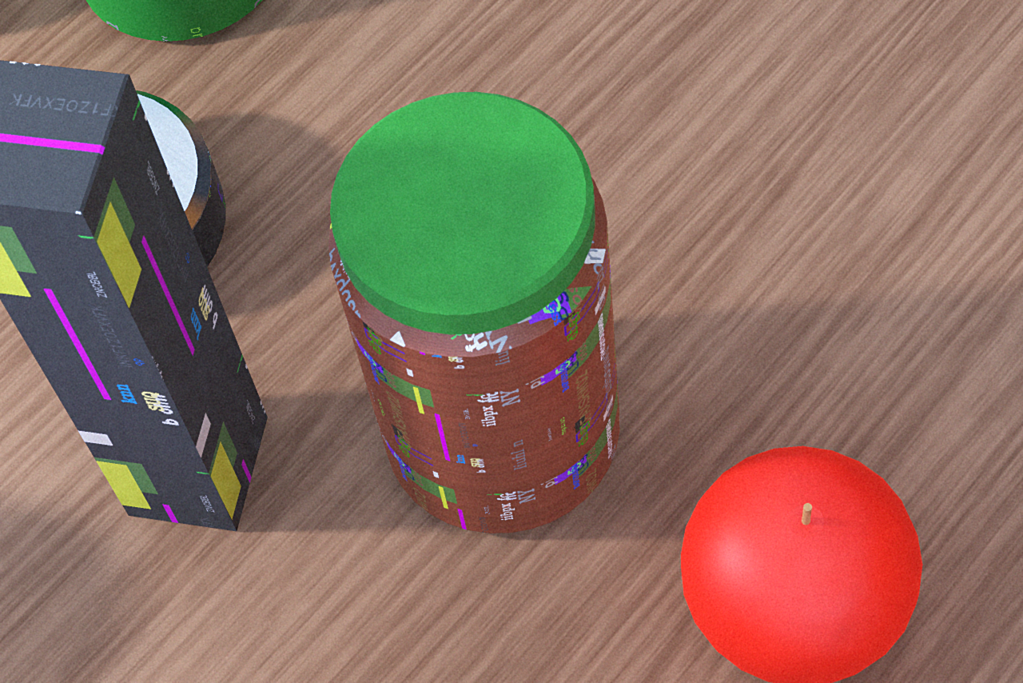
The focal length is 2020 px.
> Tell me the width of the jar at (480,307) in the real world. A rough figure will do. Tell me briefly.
About 79 mm across.
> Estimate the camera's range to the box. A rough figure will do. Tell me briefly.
It's roughly 545 mm from the lens.
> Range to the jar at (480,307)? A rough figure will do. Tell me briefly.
The depth is 547 mm.
